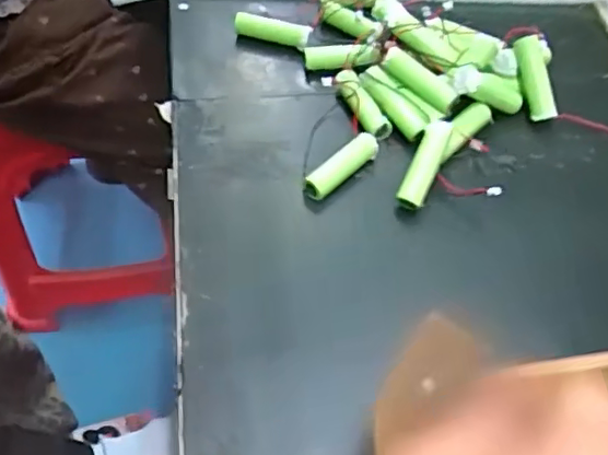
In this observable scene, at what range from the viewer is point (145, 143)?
2.387ft

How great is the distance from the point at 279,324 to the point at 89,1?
0.50 m

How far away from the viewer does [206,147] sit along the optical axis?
37.5cm

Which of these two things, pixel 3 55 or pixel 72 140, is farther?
pixel 72 140

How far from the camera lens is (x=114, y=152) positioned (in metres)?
0.75

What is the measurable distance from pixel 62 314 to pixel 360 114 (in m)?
0.95

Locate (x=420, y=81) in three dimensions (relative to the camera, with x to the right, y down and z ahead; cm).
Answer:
(7.1, -8.9, 38.8)

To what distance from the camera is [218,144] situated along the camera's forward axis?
0.38 m

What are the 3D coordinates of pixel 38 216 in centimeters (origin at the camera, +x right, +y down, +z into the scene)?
(-55.3, -2.4, 133.6)

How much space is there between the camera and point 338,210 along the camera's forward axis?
362 millimetres

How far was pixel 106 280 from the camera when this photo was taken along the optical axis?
40.79 inches

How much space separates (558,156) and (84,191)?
1122 mm

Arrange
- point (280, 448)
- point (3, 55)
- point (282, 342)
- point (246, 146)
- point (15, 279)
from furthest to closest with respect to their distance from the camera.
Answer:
point (15, 279), point (3, 55), point (246, 146), point (282, 342), point (280, 448)

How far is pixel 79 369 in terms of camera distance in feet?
3.84

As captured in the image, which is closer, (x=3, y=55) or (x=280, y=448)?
(x=280, y=448)

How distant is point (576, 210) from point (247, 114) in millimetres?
205

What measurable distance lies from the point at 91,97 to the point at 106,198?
2.237ft

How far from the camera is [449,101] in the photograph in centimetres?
38.4

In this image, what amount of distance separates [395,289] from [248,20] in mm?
206

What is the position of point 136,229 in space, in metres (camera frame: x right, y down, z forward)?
(-0.357, 0.003, 1.363)

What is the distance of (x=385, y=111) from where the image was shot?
0.38m

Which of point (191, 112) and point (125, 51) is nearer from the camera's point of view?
point (191, 112)

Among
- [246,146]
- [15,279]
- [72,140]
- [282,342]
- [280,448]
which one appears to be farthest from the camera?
[15,279]
